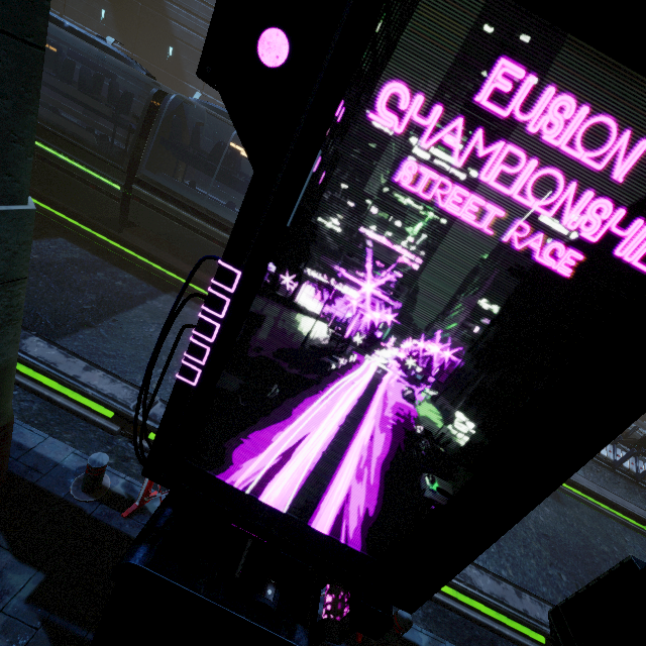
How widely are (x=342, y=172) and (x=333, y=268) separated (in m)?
0.41

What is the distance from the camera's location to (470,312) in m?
1.47

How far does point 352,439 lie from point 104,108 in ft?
43.0

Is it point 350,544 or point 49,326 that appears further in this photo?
point 49,326

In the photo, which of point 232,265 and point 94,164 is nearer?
point 232,265

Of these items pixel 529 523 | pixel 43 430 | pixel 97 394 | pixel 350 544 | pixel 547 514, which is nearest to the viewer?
pixel 350 544

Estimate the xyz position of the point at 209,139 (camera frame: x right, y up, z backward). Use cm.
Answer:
(-919, 1483, -2614)

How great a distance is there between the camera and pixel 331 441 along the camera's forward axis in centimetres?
184

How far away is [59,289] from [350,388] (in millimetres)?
10798

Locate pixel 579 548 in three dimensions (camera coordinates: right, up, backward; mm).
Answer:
(8202, -7203, -10312)

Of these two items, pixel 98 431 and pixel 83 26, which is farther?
pixel 83 26

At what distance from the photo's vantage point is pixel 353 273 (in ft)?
4.89

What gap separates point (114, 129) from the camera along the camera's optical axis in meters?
11.0

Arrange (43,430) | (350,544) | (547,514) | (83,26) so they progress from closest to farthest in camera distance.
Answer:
(350,544) → (43,430) → (547,514) → (83,26)

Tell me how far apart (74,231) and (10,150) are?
41.2 ft

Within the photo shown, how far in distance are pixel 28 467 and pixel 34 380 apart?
280 cm

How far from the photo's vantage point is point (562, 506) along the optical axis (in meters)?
12.0

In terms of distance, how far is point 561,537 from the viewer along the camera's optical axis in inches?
408

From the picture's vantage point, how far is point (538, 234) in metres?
1.32

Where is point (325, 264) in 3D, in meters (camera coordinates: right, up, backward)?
(0.01, 0.27, -1.50)

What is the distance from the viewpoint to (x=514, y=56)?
114 cm

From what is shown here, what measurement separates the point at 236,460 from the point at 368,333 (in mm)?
1181

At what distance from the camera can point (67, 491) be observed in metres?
4.29
